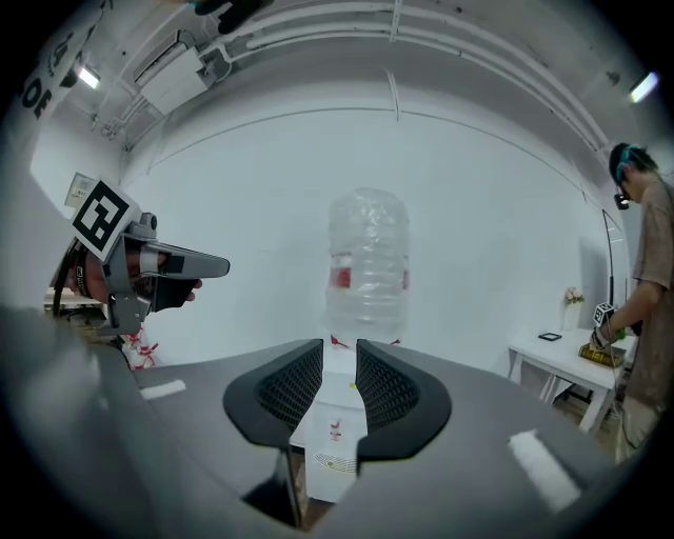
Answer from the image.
### please estimate depth for the bottle at pixel x=365, y=263
(in inches) Answer in JSON.
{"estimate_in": 15.9}

### Checking: how far is point x=461, y=292 from the bottle at pixel x=365, y=263, in inches? Answer in JSON.
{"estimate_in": 21.2}

### If you measured straight from point x=347, y=204 to point x=439, y=313 with a ruler, what would you get, in inches? Answer in JSON.
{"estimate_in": 23.2}

### Tell me how far into the scene point x=347, y=204 sits, measured from the camera. (in inches) Answer in JSON.
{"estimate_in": 16.8}

### Estimate how far point x=224, y=174 lies from point x=256, y=227 in the physical scene. (in inches) Answer in JSON.
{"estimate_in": 19.5}

